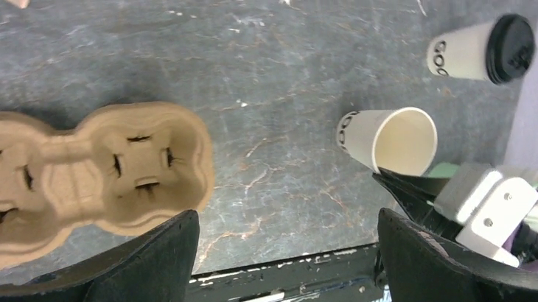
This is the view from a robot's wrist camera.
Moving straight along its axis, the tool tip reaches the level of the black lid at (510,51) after 31 centimetres.
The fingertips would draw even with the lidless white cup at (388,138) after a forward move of 23 centimetres.
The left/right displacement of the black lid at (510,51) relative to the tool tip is 29 centimetres right.
